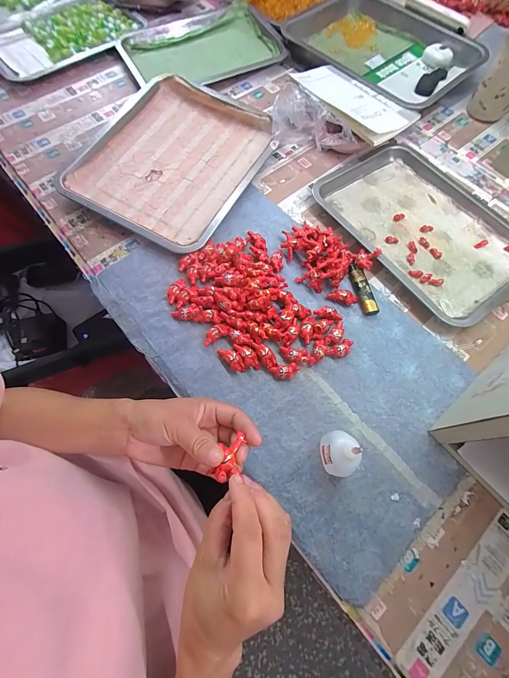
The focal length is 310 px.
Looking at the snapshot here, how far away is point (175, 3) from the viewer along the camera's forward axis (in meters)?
0.697

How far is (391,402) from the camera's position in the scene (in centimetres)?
37.6

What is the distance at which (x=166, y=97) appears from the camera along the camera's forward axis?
0.555 m

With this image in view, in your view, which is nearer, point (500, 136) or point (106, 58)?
point (500, 136)

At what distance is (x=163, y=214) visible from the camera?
47.6cm

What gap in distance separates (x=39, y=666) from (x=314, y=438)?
279mm

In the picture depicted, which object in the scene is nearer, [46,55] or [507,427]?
[507,427]

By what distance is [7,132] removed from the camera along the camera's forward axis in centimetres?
55.4

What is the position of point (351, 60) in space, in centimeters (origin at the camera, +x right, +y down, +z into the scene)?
(20.5, -59.2, 64.9)

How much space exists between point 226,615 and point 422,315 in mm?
399

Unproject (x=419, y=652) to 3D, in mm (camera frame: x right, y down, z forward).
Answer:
(155, 296, 288)

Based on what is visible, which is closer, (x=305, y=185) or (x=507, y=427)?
(x=507, y=427)

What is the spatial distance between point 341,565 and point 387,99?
2.287 feet

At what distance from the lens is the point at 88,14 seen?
0.663 m

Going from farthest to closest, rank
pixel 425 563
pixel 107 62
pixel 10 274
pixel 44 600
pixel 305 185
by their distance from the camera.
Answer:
1. pixel 10 274
2. pixel 107 62
3. pixel 305 185
4. pixel 425 563
5. pixel 44 600

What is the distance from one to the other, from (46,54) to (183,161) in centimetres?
44.8

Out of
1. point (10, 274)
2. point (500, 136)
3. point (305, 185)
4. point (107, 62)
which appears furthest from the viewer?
point (10, 274)

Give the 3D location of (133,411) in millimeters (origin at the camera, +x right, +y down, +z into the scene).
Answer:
(-121, 73, 306)

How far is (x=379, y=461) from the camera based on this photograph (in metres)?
0.349

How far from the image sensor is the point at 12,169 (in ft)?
1.687

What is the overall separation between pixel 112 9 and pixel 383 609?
113.8cm

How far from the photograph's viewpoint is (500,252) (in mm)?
459

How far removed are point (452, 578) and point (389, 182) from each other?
1.796 ft
